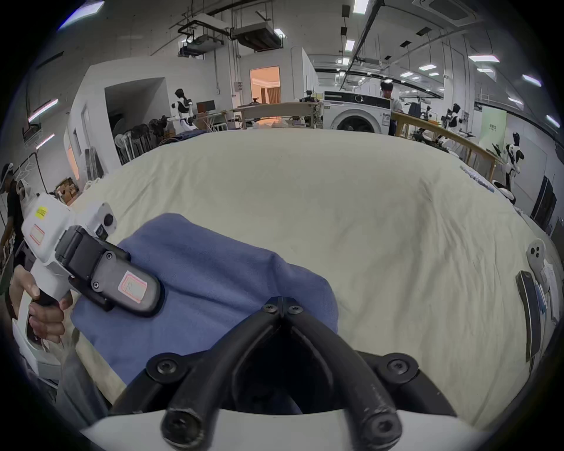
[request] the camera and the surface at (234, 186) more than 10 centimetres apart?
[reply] Yep
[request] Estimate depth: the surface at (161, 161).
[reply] About 50.7 centimetres
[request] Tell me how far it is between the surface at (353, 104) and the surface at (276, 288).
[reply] About 154.3 centimetres
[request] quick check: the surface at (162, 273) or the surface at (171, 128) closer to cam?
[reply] The surface at (162, 273)
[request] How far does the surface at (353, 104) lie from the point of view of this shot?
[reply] About 107.1 centimetres
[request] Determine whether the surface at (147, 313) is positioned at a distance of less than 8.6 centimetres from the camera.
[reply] Nope
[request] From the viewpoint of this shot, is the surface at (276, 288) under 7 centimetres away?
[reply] Nope
